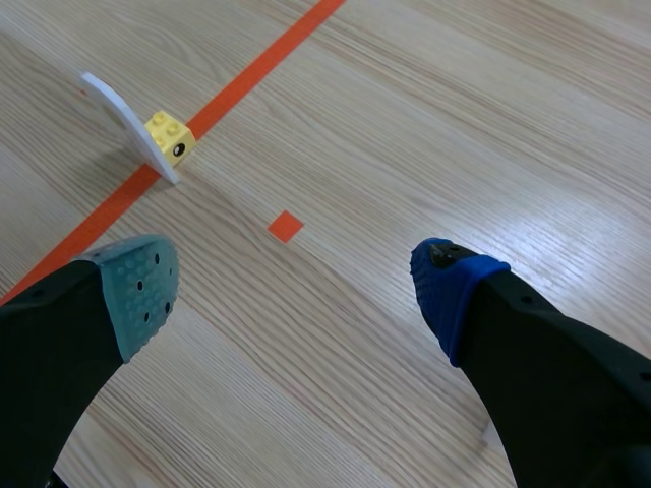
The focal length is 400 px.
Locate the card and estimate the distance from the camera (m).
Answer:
[128, 125], 0.254 m

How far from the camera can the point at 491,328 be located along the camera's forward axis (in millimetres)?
90

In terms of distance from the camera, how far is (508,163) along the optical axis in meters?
0.306

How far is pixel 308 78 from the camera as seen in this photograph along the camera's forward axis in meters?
0.340

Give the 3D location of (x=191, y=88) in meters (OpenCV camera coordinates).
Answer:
(-0.120, -0.132, 0.340)

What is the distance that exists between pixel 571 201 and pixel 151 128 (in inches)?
12.62

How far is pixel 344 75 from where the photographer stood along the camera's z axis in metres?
0.341

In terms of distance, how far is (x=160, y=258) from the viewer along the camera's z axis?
0.375 ft

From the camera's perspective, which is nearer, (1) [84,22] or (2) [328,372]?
(2) [328,372]

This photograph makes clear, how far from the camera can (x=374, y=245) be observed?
0.285 metres

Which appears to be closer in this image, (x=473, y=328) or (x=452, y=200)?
(x=473, y=328)

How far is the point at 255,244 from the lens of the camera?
287mm

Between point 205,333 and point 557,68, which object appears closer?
point 205,333

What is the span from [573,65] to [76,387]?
1.341 feet

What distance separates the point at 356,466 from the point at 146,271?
0.190 meters

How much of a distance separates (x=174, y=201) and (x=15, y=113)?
17.4cm

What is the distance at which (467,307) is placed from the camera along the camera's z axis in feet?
0.317

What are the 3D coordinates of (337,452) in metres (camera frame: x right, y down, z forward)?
(0.003, 0.128, 0.238)
